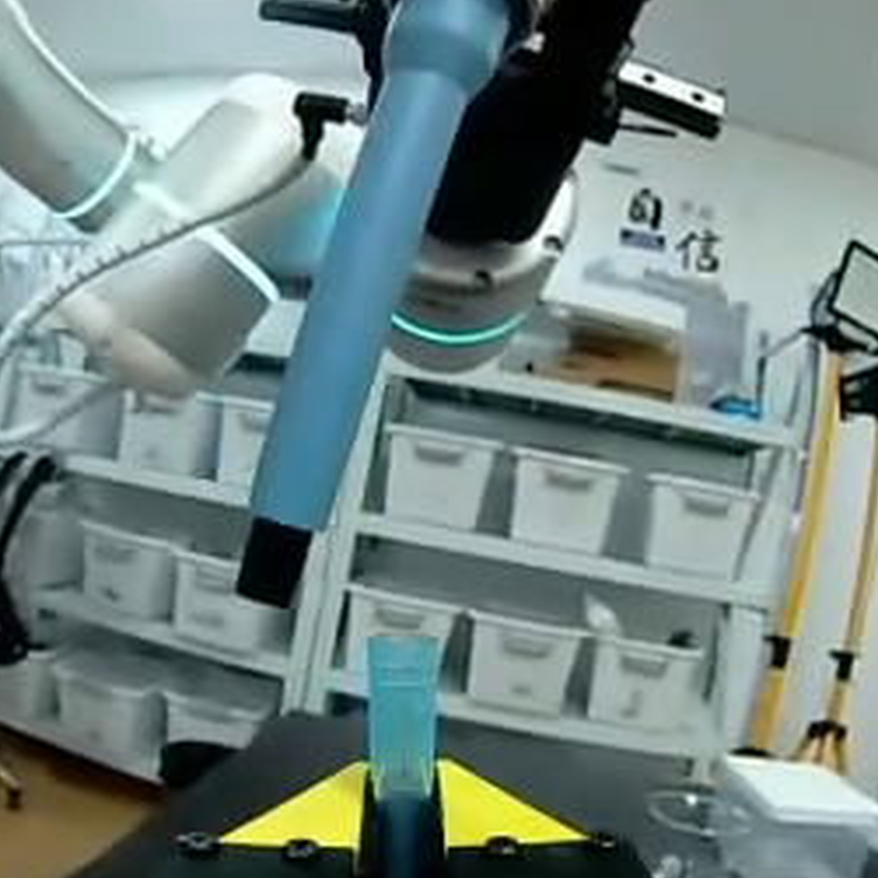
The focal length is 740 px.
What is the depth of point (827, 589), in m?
2.12
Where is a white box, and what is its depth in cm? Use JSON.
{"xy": [568, 498], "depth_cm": 182.1}
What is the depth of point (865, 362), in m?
1.82
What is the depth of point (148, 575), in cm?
192.5
